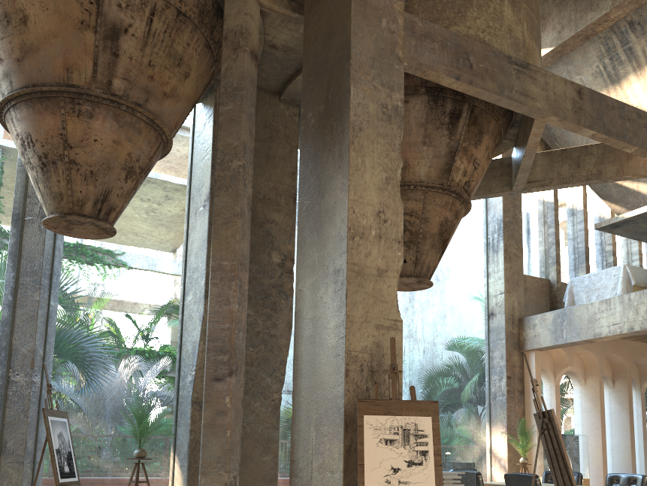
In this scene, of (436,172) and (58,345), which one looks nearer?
(436,172)

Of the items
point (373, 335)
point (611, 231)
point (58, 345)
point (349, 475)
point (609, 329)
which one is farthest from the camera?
point (58, 345)

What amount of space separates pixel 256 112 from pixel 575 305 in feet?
23.4

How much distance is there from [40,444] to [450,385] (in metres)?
31.7

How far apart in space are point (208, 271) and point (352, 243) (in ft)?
11.7

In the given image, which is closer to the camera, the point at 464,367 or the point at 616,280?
the point at 616,280

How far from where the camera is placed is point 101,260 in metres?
42.8

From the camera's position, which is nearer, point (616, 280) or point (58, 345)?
point (616, 280)

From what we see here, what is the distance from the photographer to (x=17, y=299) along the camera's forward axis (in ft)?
32.6

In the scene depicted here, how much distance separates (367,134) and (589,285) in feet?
28.2

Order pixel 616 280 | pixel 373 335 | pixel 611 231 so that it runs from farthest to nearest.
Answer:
pixel 611 231 → pixel 616 280 → pixel 373 335

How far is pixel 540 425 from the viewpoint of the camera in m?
6.30

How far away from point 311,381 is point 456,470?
51250mm

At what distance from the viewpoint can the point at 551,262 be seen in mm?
14946

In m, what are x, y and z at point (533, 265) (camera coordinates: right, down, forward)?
(19.53, 2.13, 61.57)

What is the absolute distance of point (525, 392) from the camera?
13552 mm

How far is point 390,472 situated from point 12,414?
261 inches

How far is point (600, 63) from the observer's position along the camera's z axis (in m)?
13.9

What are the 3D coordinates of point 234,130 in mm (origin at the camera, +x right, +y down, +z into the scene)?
(-987, -1220, 7621)

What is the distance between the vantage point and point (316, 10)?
302 inches

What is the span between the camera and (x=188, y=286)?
32.2ft

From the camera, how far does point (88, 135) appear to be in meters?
7.64

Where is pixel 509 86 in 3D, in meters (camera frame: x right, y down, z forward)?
(2.45, -2.02, 9.07)
